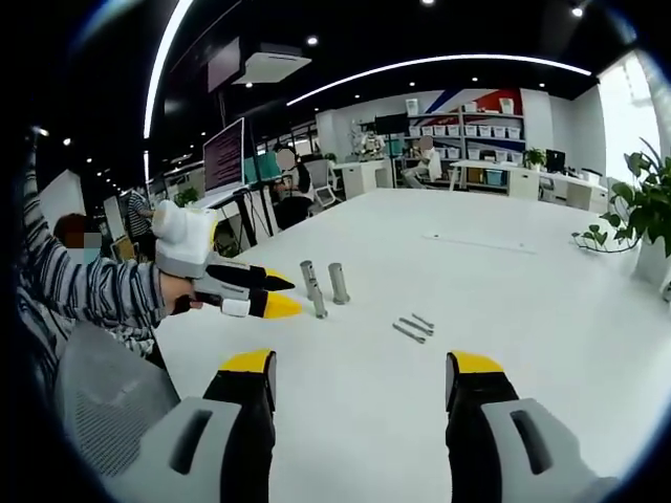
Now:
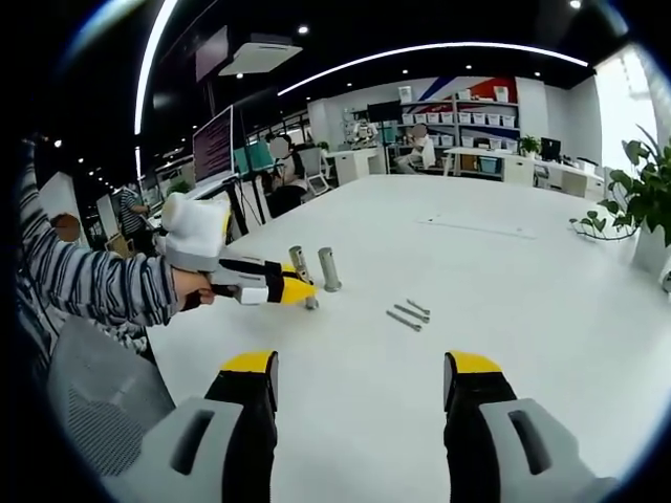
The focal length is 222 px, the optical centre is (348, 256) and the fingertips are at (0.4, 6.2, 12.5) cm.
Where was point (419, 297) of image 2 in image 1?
[423, 311]
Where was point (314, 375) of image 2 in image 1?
[319, 383]
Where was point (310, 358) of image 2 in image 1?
[317, 367]
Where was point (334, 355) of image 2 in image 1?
[341, 364]
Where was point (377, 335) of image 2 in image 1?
[383, 348]
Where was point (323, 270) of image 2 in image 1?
[332, 284]
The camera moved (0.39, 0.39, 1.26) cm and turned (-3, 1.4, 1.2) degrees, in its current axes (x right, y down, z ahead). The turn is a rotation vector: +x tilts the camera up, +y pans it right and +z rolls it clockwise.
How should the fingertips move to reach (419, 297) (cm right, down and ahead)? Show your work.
Same point in image 1: (423, 311)
Lens distortion: small
Corrected for the turn = (423, 311) rotated by (3, -1.4, -1.2) degrees = (417, 297)
Disparity in x = 417 - 419 = -2 px, too small to triangulate
Estimated depth ≈ 28.7 cm
Right of the camera ≈ 9.5 cm
Down from the camera ≈ 5.6 cm
From the fingertips = (right, down, depth) - fingertips = (9.5, 5.6, 28.7) - (0.4, 6.2, 12.5) = (9.1, -0.6, 16.2) cm
Would closing now pinch that exact spot? no
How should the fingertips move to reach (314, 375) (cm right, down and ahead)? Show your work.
Same point in image 1: (319, 383)
Lens distortion: too large to triangulate
Estimated depth ≈ 20.4 cm
Right of the camera ≈ -3.6 cm
Down from the camera ≈ 12.4 cm
From the fingertips = (right, down, depth) - fingertips = (-3.6, 12.4, 20.4) - (0.4, 6.2, 12.5) = (-4.0, 6.2, 7.9) cm
Would closing now pinch that exact spot? no
